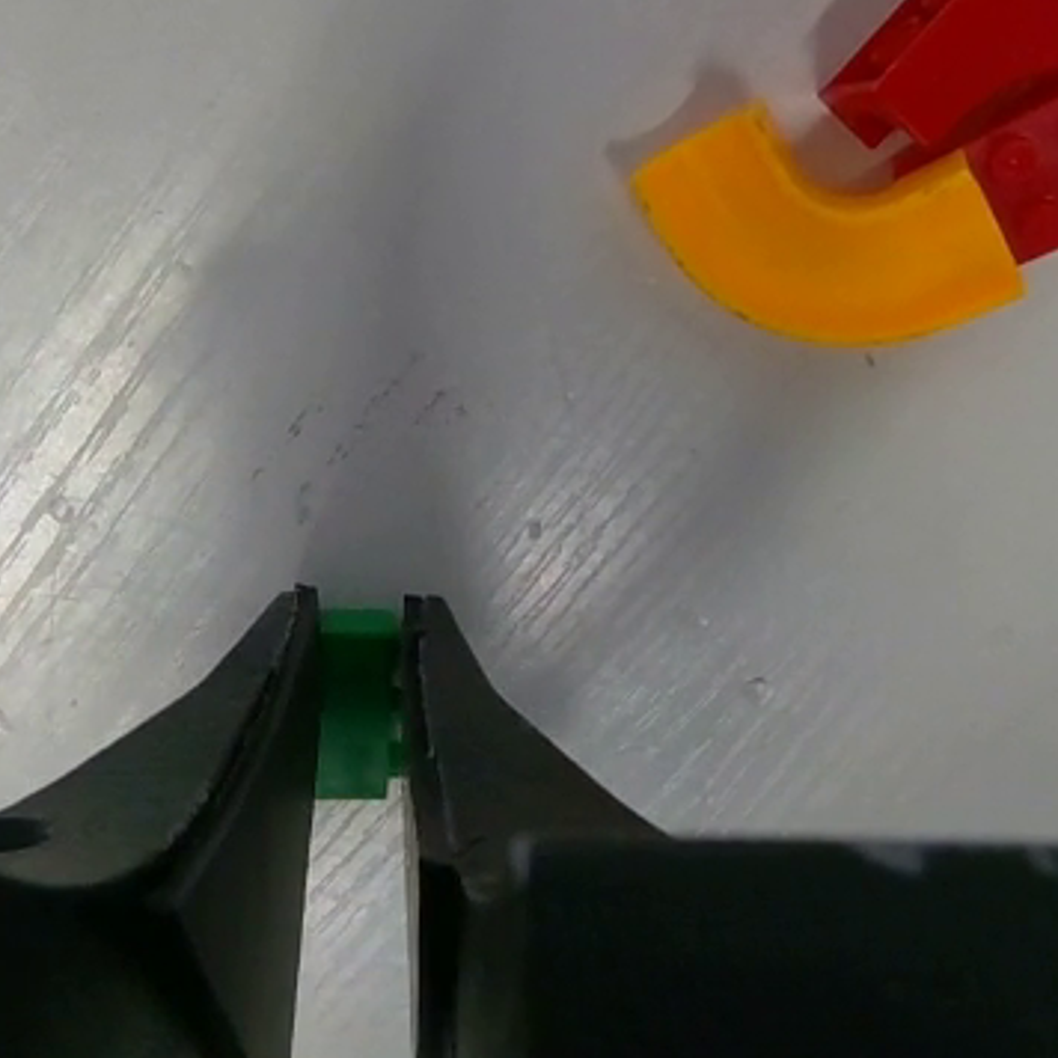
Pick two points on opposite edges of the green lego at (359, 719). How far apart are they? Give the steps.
Real size ≈ 2.4 cm
Opposite edges: (359, 610), (359, 800)
Apparent size = 800 − 610 = 190 px
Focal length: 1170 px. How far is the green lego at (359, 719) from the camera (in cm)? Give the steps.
Distance = focal length × real size / apparent size = 1170 × 2.4 / 190 = 14.8 cm
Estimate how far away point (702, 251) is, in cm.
13.0
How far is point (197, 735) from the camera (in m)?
0.096
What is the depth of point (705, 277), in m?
0.131
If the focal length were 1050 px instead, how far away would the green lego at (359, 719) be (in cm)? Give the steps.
Distance = focal length × real size / apparent size = 1050 × 2.4 / 190 = 13.3 cm
